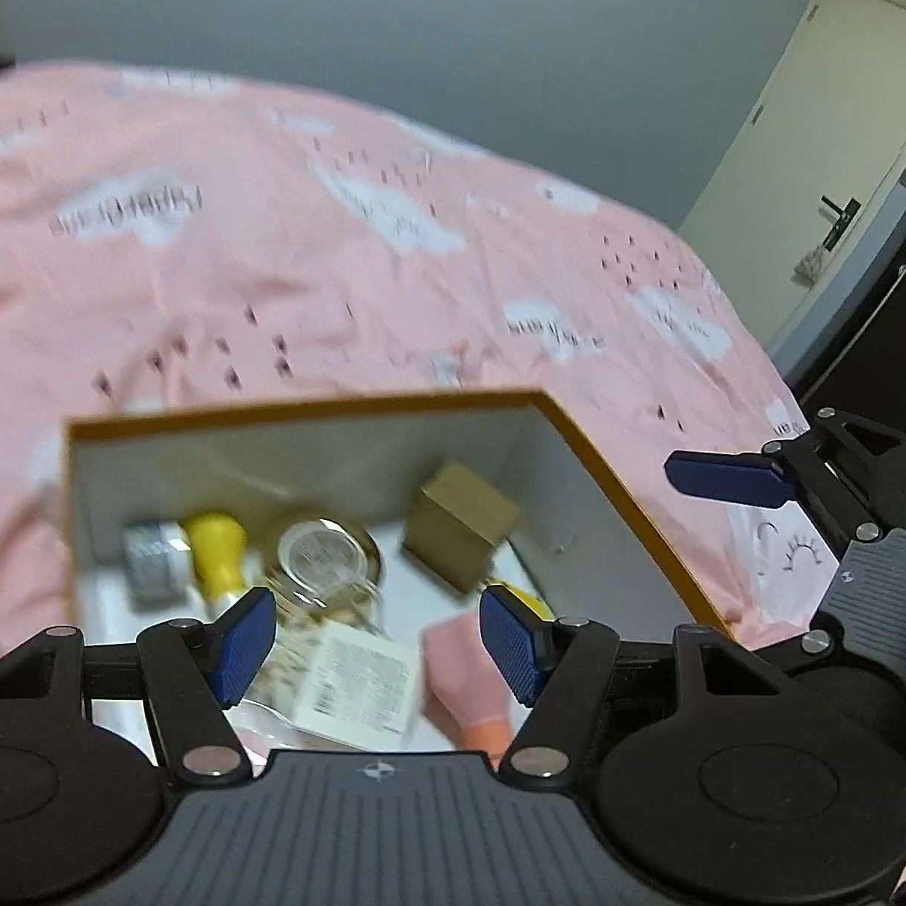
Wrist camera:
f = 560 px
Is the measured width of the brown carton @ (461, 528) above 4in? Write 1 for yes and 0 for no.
0

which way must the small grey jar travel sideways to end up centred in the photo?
right

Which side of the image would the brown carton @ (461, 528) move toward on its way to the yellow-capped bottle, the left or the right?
left

